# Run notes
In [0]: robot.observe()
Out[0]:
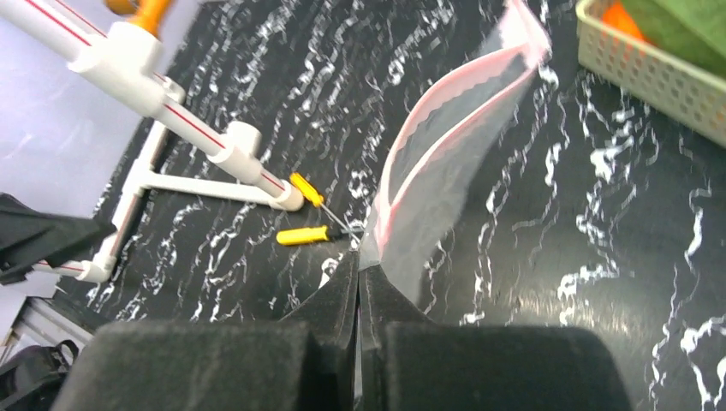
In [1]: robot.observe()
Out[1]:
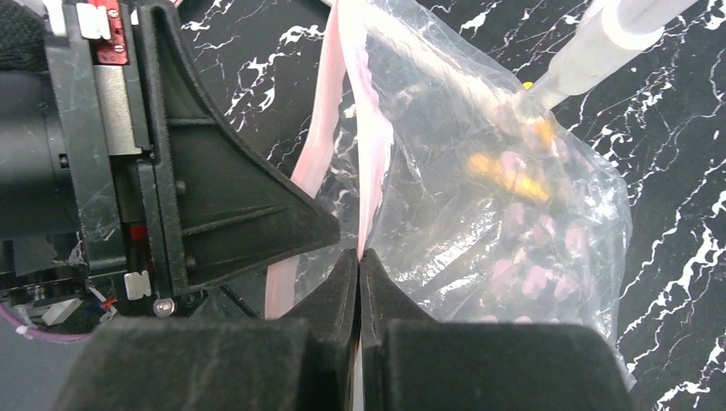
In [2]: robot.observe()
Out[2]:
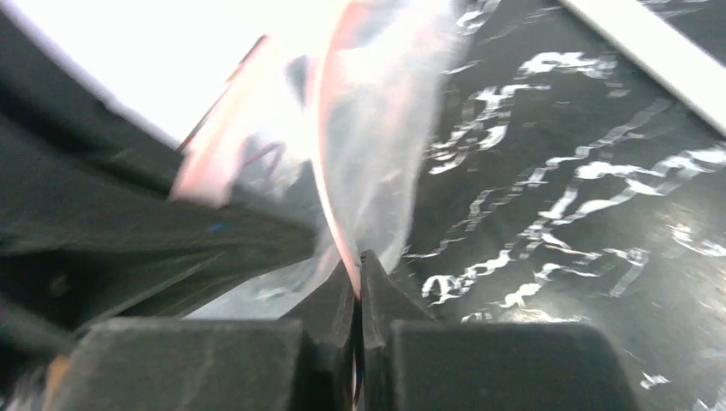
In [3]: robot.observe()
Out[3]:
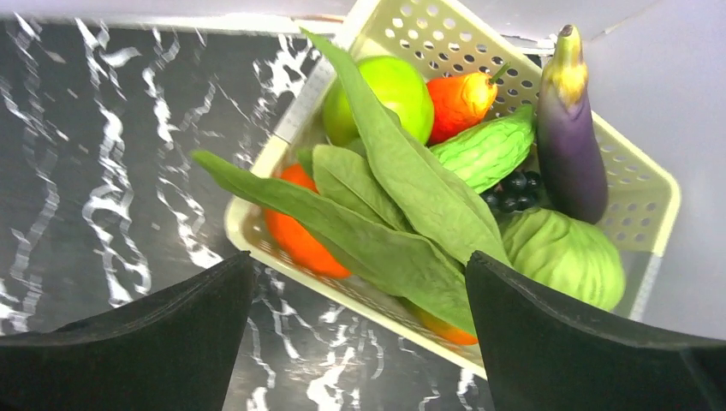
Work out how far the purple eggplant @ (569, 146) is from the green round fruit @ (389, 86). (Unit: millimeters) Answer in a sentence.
The real-world distance between the purple eggplant @ (569, 146) and the green round fruit @ (389, 86) is approximately 135 mm.

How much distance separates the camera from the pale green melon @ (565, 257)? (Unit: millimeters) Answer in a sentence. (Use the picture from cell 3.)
From the look of it, the pale green melon @ (565, 257) is 253 mm from the camera.

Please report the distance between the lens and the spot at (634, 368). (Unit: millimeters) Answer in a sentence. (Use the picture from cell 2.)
The distance from the camera to the spot at (634, 368) comes out to 272 mm.

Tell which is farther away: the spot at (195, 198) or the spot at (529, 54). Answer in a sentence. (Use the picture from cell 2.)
Ranking the spot at (195, 198) and the spot at (529, 54) by depth, the farther comes out as the spot at (529, 54).

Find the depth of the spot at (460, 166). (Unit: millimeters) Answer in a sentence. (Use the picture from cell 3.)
In camera coordinates, the spot at (460, 166) has a depth of 253 mm.

